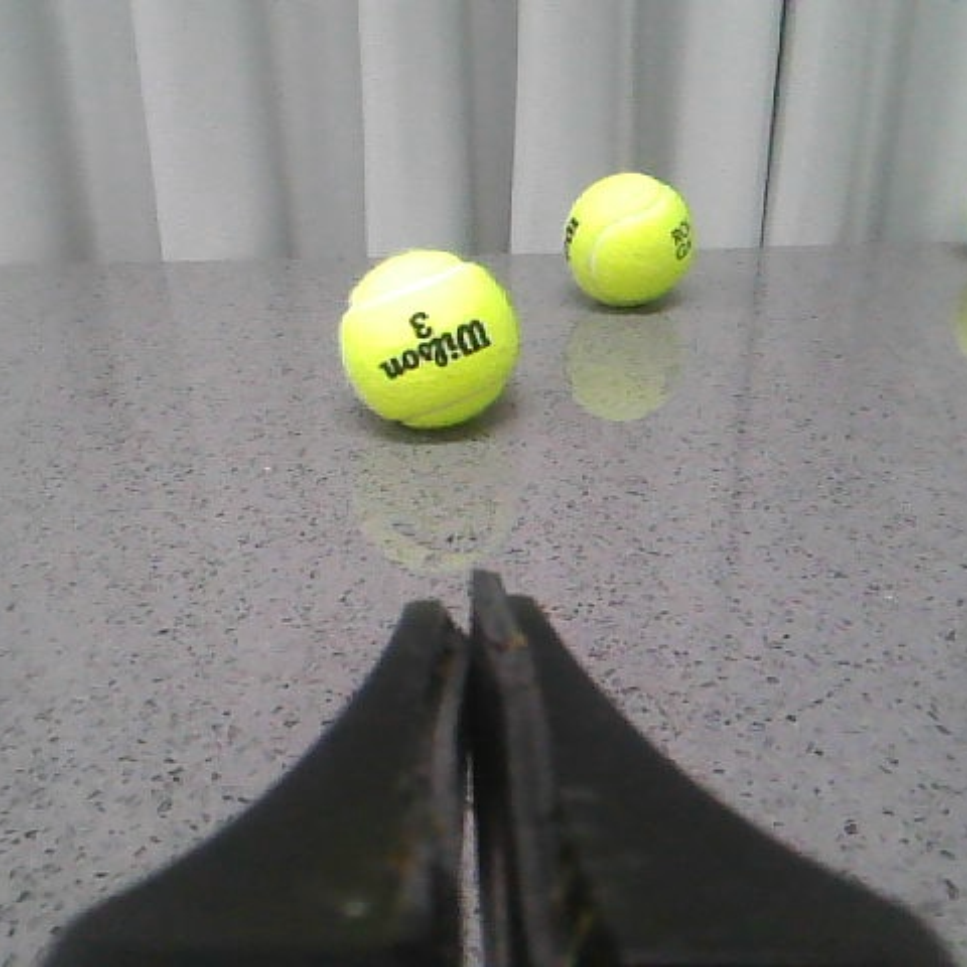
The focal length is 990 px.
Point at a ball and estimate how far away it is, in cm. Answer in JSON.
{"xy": [430, 333], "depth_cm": 36.7}
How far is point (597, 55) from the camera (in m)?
0.611
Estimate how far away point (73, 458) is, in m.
0.393
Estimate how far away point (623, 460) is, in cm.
36.7
